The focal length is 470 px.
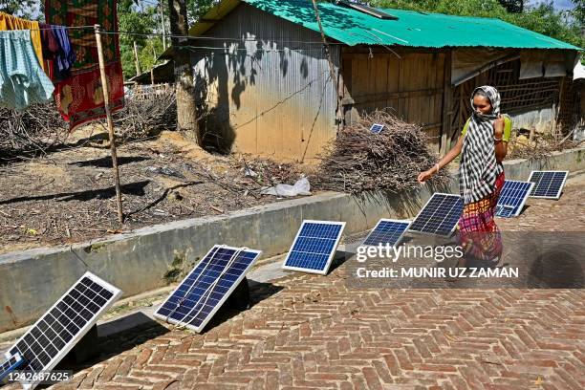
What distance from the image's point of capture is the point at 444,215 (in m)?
7.47

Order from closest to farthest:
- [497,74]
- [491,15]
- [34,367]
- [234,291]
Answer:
[34,367] < [234,291] < [497,74] < [491,15]

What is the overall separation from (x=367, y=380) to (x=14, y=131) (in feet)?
26.0

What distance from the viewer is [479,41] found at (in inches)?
445

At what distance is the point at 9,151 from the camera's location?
27.1 feet

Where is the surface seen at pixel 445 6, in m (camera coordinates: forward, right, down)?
(22.42, 7.26, -8.93)

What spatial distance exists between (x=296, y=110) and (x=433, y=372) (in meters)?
6.67

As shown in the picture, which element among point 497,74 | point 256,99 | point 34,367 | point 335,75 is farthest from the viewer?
point 497,74

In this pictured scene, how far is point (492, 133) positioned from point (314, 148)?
16.0 ft

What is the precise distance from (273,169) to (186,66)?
119 inches

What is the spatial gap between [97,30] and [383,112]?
5.47m

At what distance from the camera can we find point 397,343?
14.1 ft

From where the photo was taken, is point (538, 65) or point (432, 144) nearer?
point (432, 144)

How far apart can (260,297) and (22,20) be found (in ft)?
14.2

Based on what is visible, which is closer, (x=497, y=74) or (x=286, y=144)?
(x=286, y=144)

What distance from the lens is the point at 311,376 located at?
3.87m

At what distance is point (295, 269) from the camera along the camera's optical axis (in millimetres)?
6211

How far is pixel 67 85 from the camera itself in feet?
20.2

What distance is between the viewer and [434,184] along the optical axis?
29.5ft

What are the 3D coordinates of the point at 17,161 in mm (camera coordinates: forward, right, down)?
(7938, -4604, -568)

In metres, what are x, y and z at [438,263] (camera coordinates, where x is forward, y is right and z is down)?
(6.35, 1.95, 0.92)

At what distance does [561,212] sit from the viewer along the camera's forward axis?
8.89 metres

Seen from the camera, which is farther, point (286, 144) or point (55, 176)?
point (286, 144)
